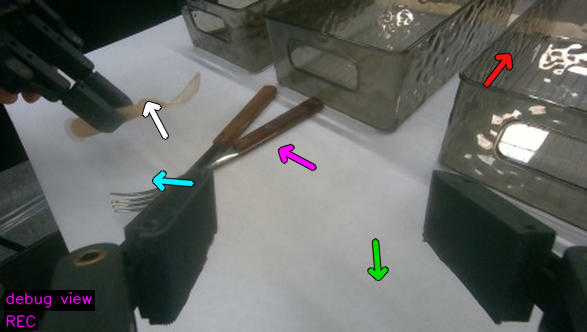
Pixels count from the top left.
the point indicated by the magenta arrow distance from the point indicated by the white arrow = 11.6 centimeters
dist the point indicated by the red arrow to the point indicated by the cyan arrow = 31.6 centimeters
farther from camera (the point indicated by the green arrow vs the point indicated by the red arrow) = the point indicated by the red arrow
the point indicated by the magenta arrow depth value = 26.8 centimeters
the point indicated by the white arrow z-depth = 24.6 centimeters
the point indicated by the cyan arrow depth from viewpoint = 26.2 centimeters
